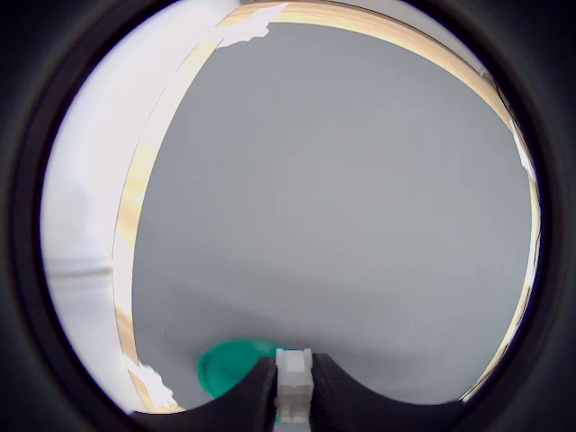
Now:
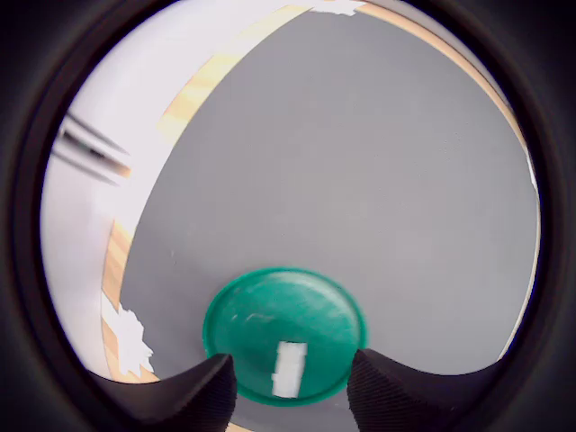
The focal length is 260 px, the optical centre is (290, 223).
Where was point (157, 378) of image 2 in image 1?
[182, 409]
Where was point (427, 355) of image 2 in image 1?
[382, 386]
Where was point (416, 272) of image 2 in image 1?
[353, 333]
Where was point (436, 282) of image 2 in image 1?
[377, 336]
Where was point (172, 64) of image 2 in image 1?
[104, 168]
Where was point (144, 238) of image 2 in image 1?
[140, 320]
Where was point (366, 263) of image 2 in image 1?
[302, 333]
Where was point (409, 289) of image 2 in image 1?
[348, 346]
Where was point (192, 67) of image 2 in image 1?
[124, 159]
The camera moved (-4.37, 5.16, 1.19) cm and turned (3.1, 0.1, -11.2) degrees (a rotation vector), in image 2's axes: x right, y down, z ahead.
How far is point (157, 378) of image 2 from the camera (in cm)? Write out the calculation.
Same point in image 1: (182, 409)
Lens distortion: too large to triangulate
Estimated depth ≈ 12.0 cm
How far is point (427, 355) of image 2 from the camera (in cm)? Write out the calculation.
Same point in image 1: (382, 386)
Lens distortion: too large to triangulate
Estimated depth ≈ 10.7 cm
